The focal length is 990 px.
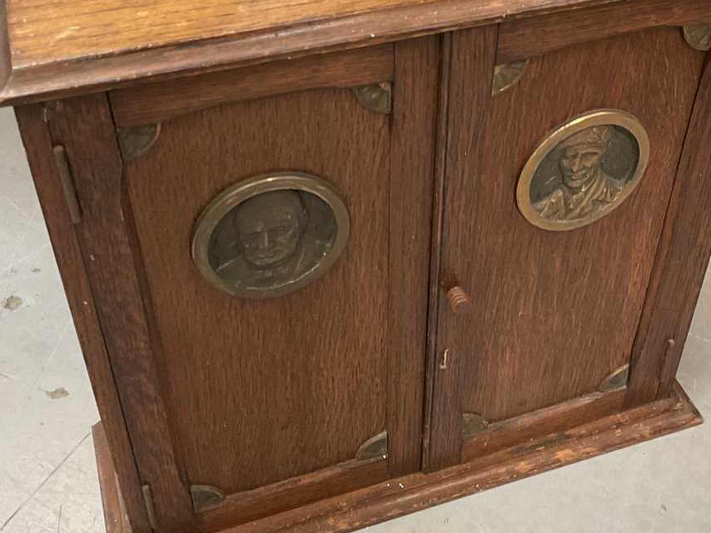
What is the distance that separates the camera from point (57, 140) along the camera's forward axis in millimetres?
979

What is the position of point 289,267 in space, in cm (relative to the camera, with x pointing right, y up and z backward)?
(-8, 0, -119)

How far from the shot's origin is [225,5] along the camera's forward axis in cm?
101

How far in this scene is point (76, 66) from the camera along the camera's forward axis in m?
0.94

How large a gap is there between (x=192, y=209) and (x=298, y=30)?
0.80ft

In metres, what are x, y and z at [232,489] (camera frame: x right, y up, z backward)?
(-0.18, -0.32, -1.46)

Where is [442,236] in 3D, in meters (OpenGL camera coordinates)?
(0.11, 0.04, -1.24)

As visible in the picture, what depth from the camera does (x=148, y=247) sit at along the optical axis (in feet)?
3.66

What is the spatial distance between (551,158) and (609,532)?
647 mm

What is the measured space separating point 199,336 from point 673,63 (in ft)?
2.20

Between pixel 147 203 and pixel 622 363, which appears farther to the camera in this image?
pixel 622 363

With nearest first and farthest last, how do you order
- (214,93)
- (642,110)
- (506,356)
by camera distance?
(214,93)
(642,110)
(506,356)

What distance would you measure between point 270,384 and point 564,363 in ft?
1.55

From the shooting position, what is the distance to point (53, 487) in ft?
5.32

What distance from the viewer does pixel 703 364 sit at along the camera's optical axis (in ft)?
5.76

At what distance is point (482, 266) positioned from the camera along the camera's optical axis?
130 cm

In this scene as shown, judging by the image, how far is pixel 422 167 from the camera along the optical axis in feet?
3.79

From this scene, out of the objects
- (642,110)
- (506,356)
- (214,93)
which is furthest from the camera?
(506,356)

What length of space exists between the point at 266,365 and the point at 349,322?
4.8 inches

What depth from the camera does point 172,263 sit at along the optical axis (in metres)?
1.15

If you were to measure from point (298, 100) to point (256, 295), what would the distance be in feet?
0.87

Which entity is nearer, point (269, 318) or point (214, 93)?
point (214, 93)
